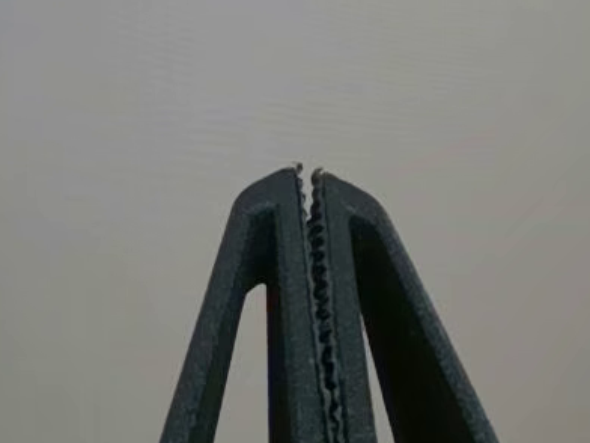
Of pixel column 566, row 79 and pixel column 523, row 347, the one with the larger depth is pixel column 523, row 347.
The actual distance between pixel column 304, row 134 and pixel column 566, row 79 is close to 140mm.
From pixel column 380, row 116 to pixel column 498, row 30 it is 75mm.
